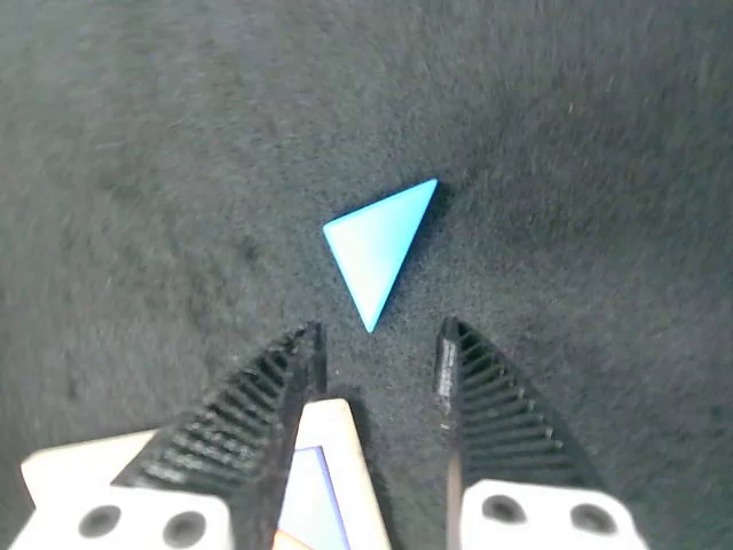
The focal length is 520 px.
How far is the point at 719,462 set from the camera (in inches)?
6.15

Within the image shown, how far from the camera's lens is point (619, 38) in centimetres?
13.3

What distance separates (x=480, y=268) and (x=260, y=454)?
0.09m

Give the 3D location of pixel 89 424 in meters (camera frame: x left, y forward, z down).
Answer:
(0.097, 0.188, 0.057)

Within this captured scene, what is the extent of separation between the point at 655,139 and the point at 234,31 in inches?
4.63

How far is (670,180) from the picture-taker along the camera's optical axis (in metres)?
0.14

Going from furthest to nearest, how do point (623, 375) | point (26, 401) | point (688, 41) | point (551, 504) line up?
point (26, 401)
point (623, 375)
point (688, 41)
point (551, 504)

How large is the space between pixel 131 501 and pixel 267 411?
0.03 meters

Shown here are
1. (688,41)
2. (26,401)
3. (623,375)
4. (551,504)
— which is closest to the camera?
(551,504)

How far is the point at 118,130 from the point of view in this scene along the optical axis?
0.16m

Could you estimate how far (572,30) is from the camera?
0.438 ft

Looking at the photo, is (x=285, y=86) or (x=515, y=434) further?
(x=285, y=86)

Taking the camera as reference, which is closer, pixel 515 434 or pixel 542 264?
pixel 515 434

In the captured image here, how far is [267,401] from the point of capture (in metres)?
0.10

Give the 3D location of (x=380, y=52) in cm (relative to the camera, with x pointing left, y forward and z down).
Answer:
(-0.6, 14.1, -5.8)

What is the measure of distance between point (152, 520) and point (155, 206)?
0.362 ft

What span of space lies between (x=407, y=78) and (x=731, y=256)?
10.0 cm

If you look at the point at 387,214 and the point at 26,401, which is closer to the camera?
the point at 387,214

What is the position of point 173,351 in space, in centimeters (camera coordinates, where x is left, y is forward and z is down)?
(6.2, 17.4, 2.8)

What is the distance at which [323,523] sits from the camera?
0.594ft

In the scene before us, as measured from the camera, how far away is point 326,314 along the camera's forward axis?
0.534ft

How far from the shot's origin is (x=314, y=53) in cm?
14.4

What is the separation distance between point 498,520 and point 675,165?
0.361 feet
